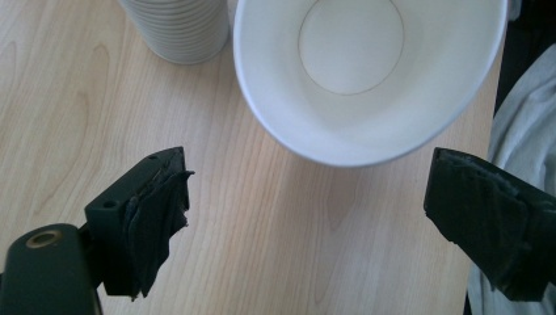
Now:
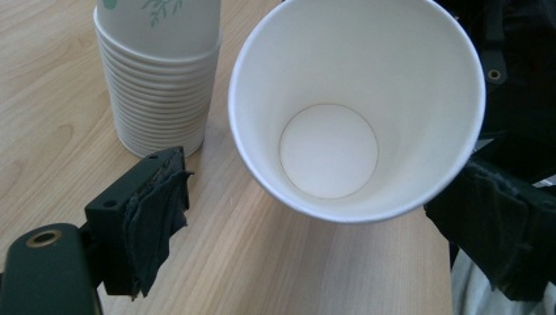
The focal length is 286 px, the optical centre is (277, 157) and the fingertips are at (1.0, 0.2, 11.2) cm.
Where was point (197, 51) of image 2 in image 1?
out of view
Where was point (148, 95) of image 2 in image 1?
[160, 10]
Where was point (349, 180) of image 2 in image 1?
[371, 73]
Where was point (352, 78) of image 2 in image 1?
out of view
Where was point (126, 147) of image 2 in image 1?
[160, 56]
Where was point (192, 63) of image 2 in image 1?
out of view
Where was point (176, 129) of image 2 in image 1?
[197, 35]
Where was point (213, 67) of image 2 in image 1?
out of view
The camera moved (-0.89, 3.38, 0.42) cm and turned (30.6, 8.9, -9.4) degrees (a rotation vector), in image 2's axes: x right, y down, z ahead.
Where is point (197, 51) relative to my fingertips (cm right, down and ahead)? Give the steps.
Same point in image 1: out of view, so can't triangulate
Estimated depth ≈ 16.5 cm
Right of the camera = (x - centre x) · depth / focal length = (197 - 277) · 16.5 / 286 = -4.6 cm
Down from the camera = (y - centre y) · depth / focal length = (51 - 157) · 16.5 / 286 = -6.1 cm
From the fingertips = (right, down, depth) - fingertips = (-4.6, -6.1, 16.5) - (1.0, 0.2, 11.2) = (-5.6, -6.3, 5.3) cm
Between the fingers? no
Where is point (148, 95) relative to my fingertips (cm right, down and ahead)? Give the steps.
Same point in image 1: (160, 10)
Lens distortion: small
Without the rotation = (160, 10) rotated by (-30.6, -8.9, 9.4) degrees = (136, 151)
Shift in y = 151 - 95 = 56 px
Pixels from centre = 151 - 157 = -6 px
Depth = (focal length · move down - pixels from centre · move ahead) / shift = (286 · 3.38 - (-6) · 0.42) / 56 = (966.68 - (-2.52)) / 56 = 969.2 / 56 = 17.3 cm
Right of the camera = (x - centre x) · depth / focal length = (148 - 277) · 17.3 / 286 = -7.8 cm
Down from the camera = (y - centre y) · depth / focal length = (95 - 157) · 17.3 / 286 = -3.8 cm
From the fingertips = (right, down, depth) - fingertips = (-7.8, -3.8, 17.3) - (1.0, 0.2, 11.2) = (-8.8, -4.0, 6.1) cm
Between the fingers? no
